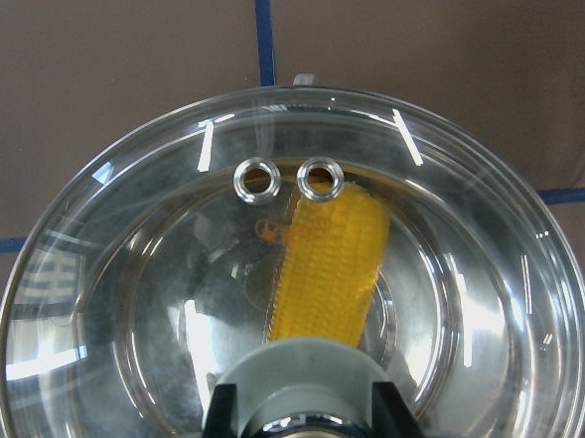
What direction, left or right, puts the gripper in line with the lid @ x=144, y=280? left
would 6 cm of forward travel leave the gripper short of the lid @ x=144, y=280 yes
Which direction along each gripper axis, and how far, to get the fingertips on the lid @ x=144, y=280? left by 8.1 cm, then up by 2.7 cm, then forward by 9.5 cm
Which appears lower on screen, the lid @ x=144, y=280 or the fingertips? the fingertips
